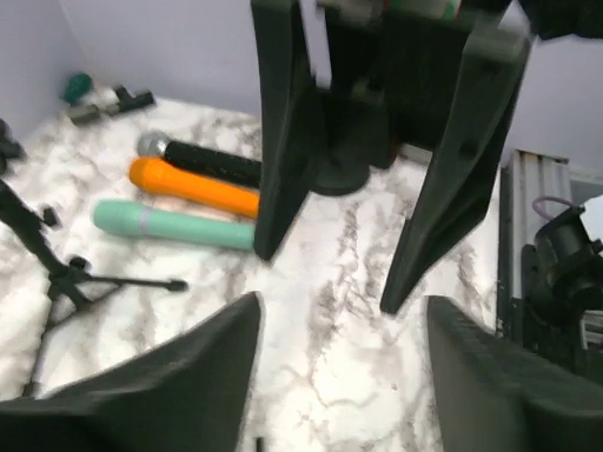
Operator: Tool tip moves 30cm along its heading. Still short of the small tripod stand at 26,224 afterwards?
Robot: no
Operator: Should the TCP slide left or right to align with the small tripod stand at 26,224?
Robot: left
